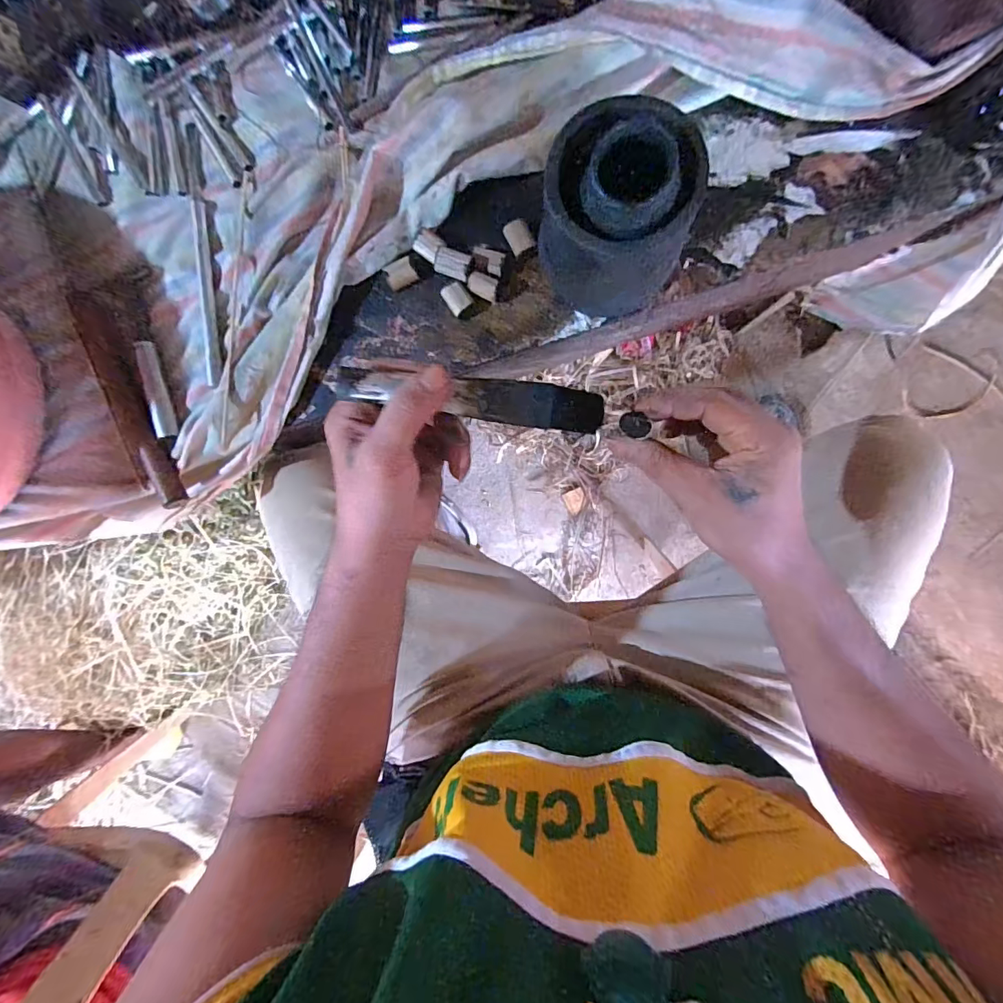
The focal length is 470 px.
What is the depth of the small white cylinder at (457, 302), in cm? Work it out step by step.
Edge pixels: (446, 284), (467, 315)
Physical size across the view ~ 3.3 cm
Apparent size = sqrt((467 - 446)**2 + (315 - 284)**2) = 37 px
Distance from the camera = focal length * physical size / apparent size = 470 * 3.3 / 37 = 41.9 cm
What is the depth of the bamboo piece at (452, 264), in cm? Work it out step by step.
Edge pixels: (434, 259), (470, 271)
Physical size across the view ~ 3.2 cm
Apparent size = sqrt((470 - 434)**2 + (271 - 259)**2) = 38 px
Distance from the camera = focal length * physical size / apparent size = 470 * 3.2 / 38 = 39.6 cm
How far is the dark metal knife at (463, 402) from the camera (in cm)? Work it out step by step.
Edge pixels: (332, 380), (605, 414)
Physical size across the view ~ 16.2 cm
Apparent size = sqrt((605 - 332)**2 + (414 - 380)**2) = 275 px
Distance from the camera = focal length * physical size / apparent size = 470 * 16.2 / 275 = 27.7 cm
